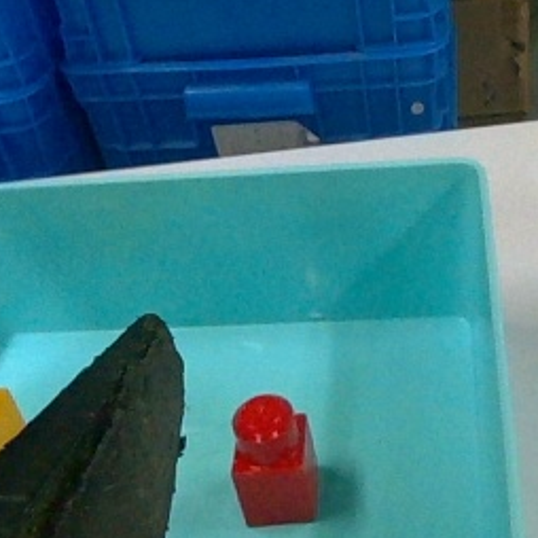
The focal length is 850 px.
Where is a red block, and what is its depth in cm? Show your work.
Location: (272, 460)
Edges: (266, 394), (281, 524)
Size in the image = √((281 − 266)² + (524 − 394)²) = 131 px
Real size ≈ 5.6 cm
Depth = focal length × real size / size in the image = 850 × 5.6 / 131 = 36.3 cm
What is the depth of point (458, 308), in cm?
47.6
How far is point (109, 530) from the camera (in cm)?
7.7
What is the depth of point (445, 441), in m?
0.410
